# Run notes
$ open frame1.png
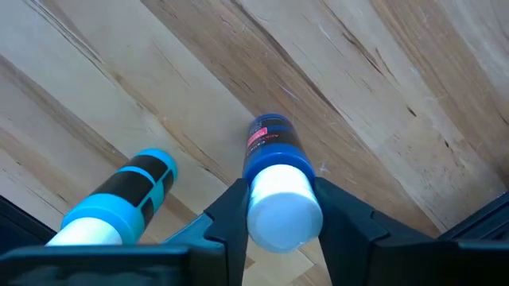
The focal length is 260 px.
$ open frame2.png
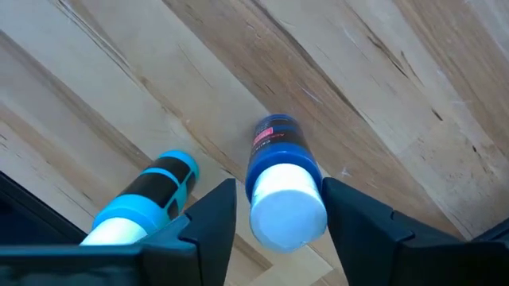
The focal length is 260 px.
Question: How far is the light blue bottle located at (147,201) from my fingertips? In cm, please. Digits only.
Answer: 6.8

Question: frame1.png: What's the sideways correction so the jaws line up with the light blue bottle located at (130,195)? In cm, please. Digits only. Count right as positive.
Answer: -7.6

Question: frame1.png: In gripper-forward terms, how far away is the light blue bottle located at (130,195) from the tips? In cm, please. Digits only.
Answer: 1.7

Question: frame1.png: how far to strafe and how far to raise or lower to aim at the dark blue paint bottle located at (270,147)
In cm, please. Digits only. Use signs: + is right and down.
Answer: (-0.6, -1.4)

